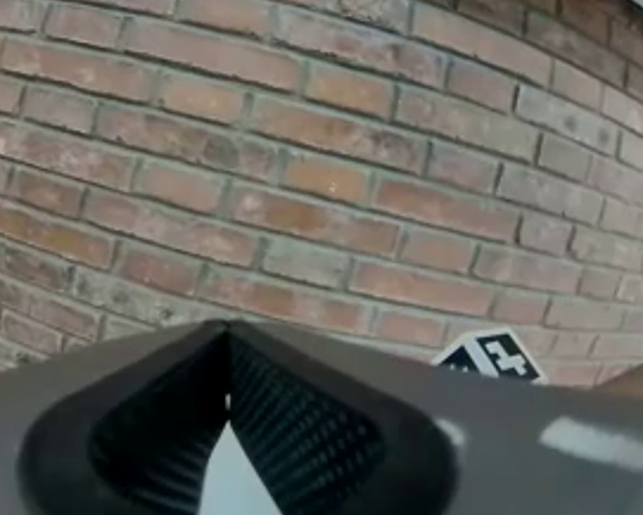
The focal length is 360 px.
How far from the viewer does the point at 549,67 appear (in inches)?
18.04

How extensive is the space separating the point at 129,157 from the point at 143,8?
0.638 ft

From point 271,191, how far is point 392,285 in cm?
21.4

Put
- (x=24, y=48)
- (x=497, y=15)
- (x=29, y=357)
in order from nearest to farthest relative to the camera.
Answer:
1. (x=24, y=48)
2. (x=497, y=15)
3. (x=29, y=357)

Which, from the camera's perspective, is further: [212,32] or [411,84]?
[411,84]

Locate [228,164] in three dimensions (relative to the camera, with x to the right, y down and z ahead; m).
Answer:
(-0.111, -0.111, 0.417)

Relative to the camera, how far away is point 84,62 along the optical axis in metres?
0.332

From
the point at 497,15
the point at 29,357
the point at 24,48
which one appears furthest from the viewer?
the point at 29,357

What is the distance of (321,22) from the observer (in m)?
0.377

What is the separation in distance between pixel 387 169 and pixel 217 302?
0.284 metres

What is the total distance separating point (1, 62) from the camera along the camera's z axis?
0.303 meters

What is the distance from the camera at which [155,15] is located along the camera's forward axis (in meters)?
0.333

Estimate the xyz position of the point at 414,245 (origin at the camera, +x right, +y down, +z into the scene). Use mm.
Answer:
(125, -14, 503)

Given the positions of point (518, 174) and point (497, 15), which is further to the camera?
point (518, 174)

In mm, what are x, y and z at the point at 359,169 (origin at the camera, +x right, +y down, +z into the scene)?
(50, -109, 452)

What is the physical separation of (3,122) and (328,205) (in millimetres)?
459

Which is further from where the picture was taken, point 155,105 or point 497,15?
point 497,15

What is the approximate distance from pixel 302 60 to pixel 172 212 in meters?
0.254

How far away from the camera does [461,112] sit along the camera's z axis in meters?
0.453

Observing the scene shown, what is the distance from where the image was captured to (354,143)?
438 mm

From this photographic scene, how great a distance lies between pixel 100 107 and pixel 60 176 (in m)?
0.111

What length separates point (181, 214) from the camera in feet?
1.406

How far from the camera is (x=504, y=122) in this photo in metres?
0.470
